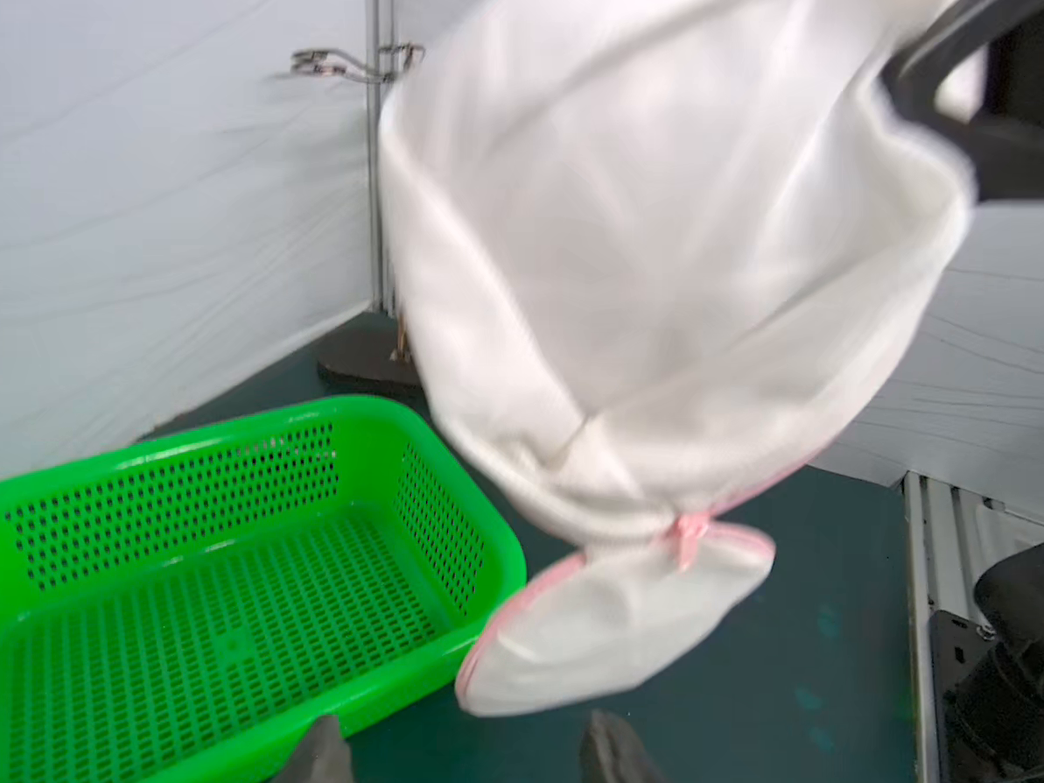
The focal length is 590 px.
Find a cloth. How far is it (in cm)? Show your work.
Location: (674, 217)
Edge pixels: (406, 319), (931, 294)
Span in pixels = sqrt((931 - 406)**2 + (319 - 294)**2) = 526 px
Actual span ~ 12.8 cm
Depth = focal length * actual span / span in pixels = 590 * 12.8 / 526 = 14.4 cm
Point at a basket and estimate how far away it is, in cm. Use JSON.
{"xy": [102, 637], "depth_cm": 42.5}
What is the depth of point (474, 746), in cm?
38.9
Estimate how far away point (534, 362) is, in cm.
15.7
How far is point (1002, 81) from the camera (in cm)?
15.0
